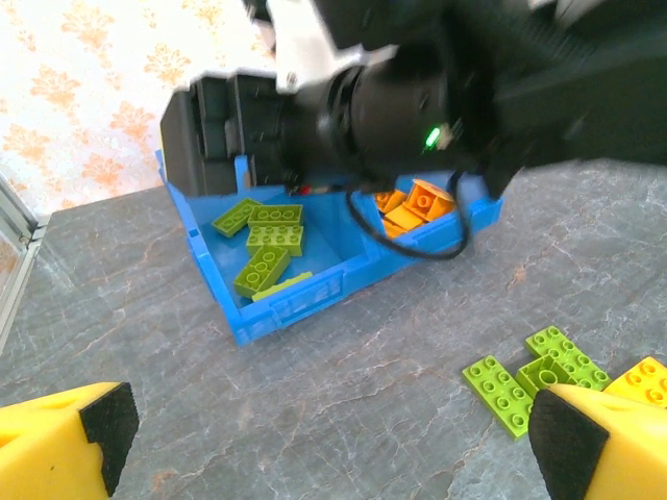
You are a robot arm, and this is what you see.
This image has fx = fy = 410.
Estimate how much forward motion is left before the fingertips draw even with the lime green Lego brick at pixel 496,388. Report lengths in centimetres.
Answer: 18.3
Estimate how much forward motion is left before the fingertips draw even with the small green square brick at pixel 232,221. Report lengths in centimetres.
Answer: 40.6
Estimate how much forward motion is left before the fingertips draw even with the long green brick at pixel 286,236. Report lengths in centimetres.
Answer: 36.3
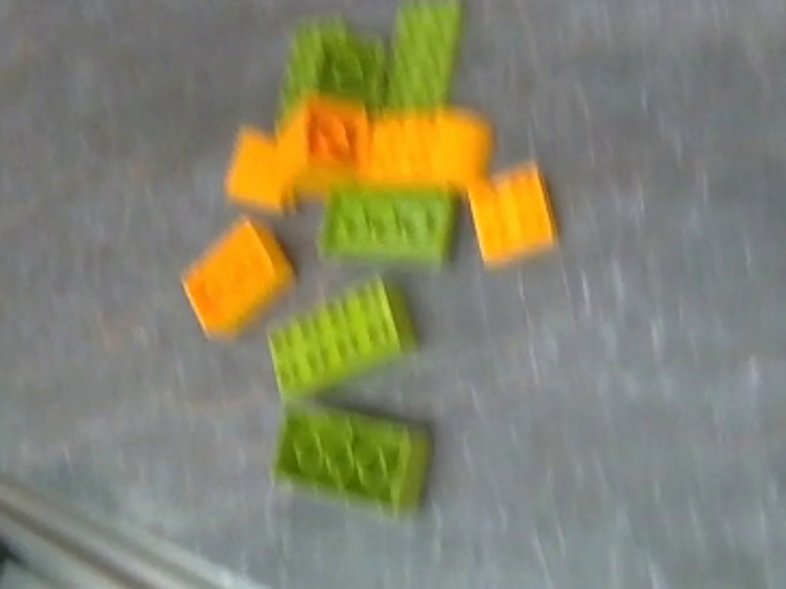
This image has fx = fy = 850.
Estimate how much forward motion is left before the fingertips draw even with the green brick at pixel 355,456. Report lengths in centimetres.
Answer: 20.8
Estimate how much forward motion is left before the fingertips draw even with the lime-green brick at pixel 370,223. Report lengths in centimetres.
Answer: 28.5
Estimate how much forward motion is left before the fingertips draw even with the orange brick at pixel 515,218. Report lengths in centimetres.
Answer: 25.2
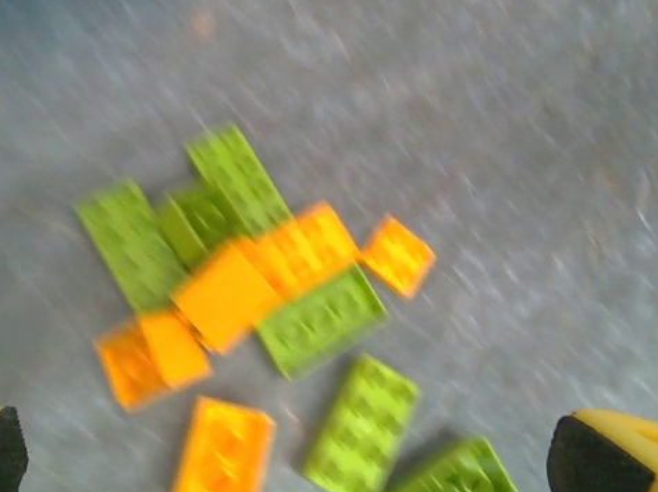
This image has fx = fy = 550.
Estimate how much forward motion is left before the fingertips draw even with the orange brick at pixel 221,477. Report lengths in centimetres.
Answer: 9.4
Estimate how much forward motion is left before the fingertips draw even with the lime green brick at pixel 317,327. Report lengths in centimetres.
Answer: 15.8
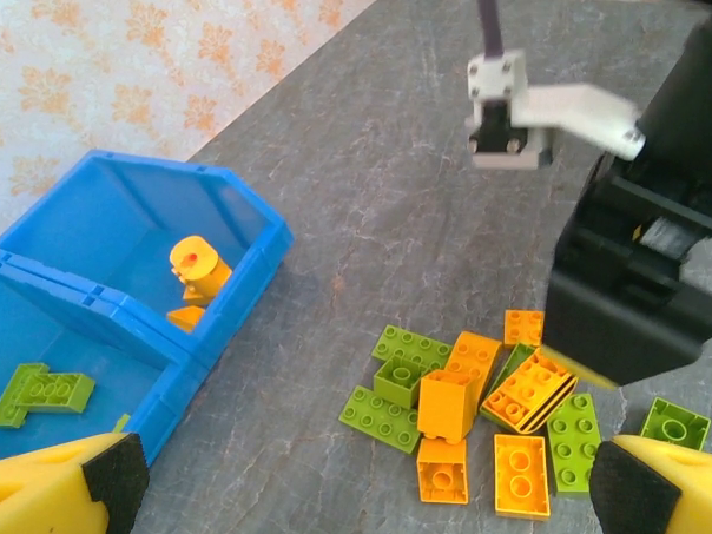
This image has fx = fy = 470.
Estimate how much forward motion is left before the fingertips draw even with the lime green brick at pixel 574,439. Report lengths in centimetres.
Answer: 16.1
Estimate how much forward motion is left before the fingertips draw even with the orange brick at pixel 522,495. Report lengths in centimetres.
Answer: 13.3
